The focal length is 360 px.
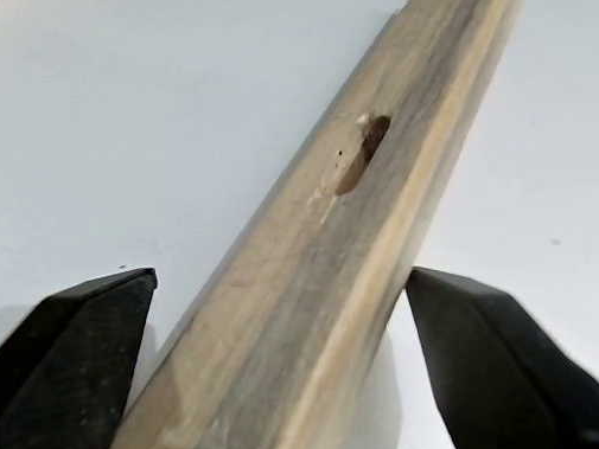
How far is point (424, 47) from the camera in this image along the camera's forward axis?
134mm

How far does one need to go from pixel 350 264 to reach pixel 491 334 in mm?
31

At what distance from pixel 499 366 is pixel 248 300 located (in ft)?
0.17

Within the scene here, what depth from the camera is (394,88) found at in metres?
0.12

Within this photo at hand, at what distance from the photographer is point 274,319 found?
3.09 inches

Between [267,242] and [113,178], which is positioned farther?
[113,178]

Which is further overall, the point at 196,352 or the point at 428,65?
the point at 428,65

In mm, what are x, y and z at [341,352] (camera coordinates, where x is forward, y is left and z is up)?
(72, -9, -26)

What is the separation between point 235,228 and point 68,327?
7.4 cm

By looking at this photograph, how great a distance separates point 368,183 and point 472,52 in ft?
0.20

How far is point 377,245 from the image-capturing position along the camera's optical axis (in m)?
0.08

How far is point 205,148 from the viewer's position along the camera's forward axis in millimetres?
151

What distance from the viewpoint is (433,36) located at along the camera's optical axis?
0.14 meters

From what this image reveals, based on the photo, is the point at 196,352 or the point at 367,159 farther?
the point at 367,159

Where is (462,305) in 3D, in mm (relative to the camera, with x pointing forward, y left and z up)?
(73, -33, -17)

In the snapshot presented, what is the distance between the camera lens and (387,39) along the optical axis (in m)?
0.15

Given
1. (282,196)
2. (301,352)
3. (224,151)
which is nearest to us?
(301,352)

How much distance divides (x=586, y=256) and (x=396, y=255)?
8.6 cm

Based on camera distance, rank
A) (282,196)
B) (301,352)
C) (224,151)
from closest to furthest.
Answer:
(301,352) < (282,196) < (224,151)

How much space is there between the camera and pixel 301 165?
11.6 centimetres

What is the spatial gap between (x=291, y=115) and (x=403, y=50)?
0.163 ft

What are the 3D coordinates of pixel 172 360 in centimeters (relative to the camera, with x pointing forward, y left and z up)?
(8.1, 3.0, -3.2)

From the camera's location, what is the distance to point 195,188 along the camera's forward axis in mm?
141
